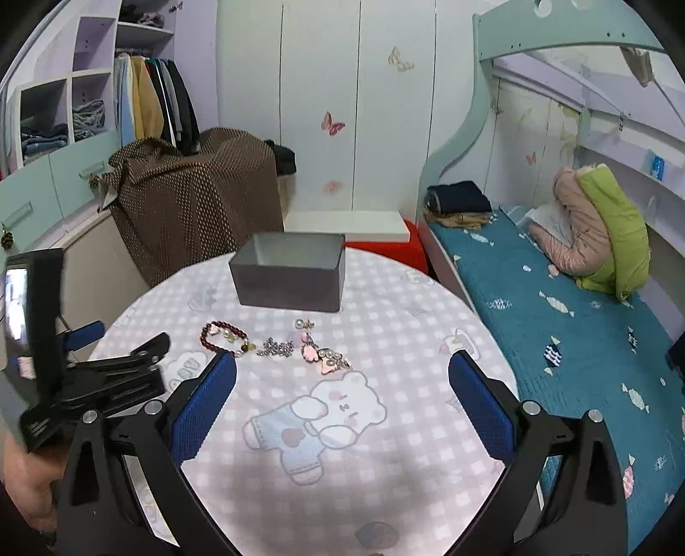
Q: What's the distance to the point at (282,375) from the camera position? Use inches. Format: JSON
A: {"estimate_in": 10.4}
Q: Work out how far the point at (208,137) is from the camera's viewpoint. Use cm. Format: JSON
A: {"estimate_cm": 105.0}
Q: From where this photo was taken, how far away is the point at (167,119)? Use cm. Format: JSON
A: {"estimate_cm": 84.6}
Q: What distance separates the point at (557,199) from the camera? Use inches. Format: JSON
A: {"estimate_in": 39.7}
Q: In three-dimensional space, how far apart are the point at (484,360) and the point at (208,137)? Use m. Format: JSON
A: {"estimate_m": 1.390}
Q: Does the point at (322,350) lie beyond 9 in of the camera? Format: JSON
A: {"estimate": true}
